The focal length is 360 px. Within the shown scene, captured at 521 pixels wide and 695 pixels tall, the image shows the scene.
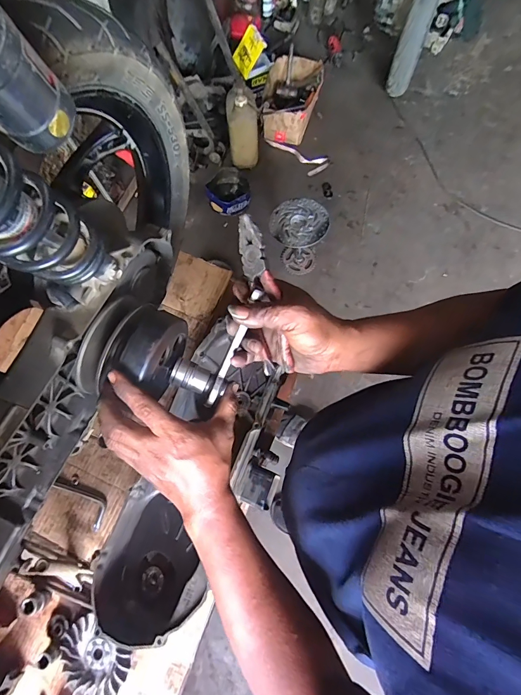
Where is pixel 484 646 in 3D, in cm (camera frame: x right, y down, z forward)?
(10.5, 14.2, 17.8)

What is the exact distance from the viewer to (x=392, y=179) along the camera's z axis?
1.693m

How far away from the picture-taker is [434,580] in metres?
0.205

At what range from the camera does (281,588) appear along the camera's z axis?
1.138 feet

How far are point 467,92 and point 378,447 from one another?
2.297 metres

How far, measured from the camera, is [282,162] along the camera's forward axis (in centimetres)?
166.8

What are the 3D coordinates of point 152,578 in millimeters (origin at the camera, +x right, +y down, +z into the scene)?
(-155, 327, 502)

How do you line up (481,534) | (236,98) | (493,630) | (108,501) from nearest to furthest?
(493,630) < (481,534) < (108,501) < (236,98)

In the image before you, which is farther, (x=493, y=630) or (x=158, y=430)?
(x=158, y=430)

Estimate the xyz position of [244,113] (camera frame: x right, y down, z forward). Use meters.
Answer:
(-0.068, -0.907, 1.388)

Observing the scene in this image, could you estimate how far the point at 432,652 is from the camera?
0.193 m

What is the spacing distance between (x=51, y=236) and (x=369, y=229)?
4.998 ft

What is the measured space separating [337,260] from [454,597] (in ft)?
4.777

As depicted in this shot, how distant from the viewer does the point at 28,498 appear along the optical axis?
394 mm

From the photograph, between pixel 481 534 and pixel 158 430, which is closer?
pixel 481 534

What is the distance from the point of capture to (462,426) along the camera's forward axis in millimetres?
244

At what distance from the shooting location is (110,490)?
1.978 feet

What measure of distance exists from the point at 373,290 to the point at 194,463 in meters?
1.301

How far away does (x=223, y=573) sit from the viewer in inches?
13.16

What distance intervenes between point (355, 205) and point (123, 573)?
1.596 m

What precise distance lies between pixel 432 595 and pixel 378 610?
0.043 m

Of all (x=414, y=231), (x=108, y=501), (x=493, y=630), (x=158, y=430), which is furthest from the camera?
(x=414, y=231)

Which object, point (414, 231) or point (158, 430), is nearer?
point (158, 430)
